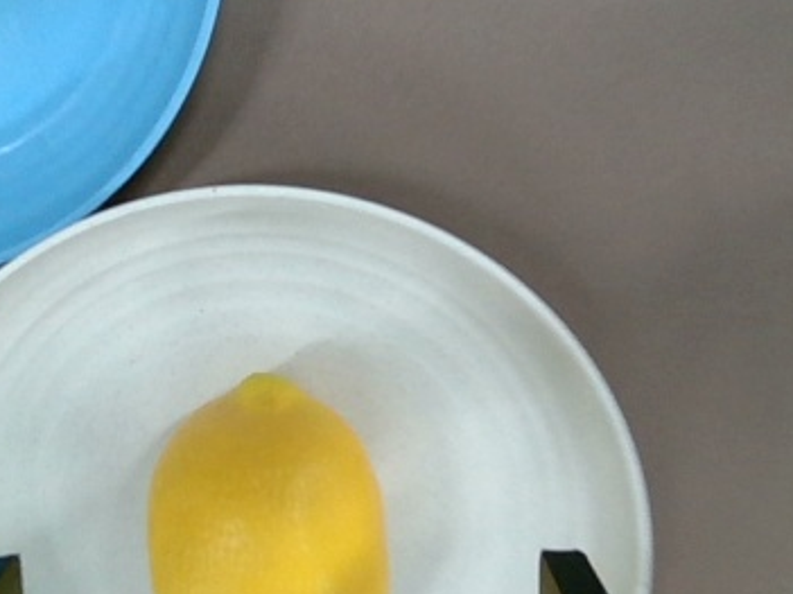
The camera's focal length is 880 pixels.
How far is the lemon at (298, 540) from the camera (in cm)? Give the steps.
Physical size ≈ 5.9 cm
Endpoints: (150, 540), (385, 540)
Size in the image = 385 − 150 = 235 px
Depth = focal length × physical size ÷ size in the image = 880 × 5.9 ÷ 235 = 22.1 cm
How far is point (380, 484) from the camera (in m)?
0.256
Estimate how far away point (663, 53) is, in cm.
25.3
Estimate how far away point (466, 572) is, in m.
0.259
